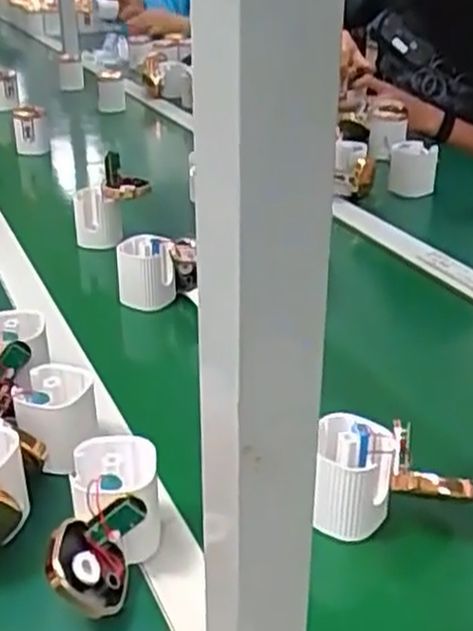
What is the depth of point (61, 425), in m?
0.57
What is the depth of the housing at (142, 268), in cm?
83.6
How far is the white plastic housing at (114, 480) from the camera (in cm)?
51.3
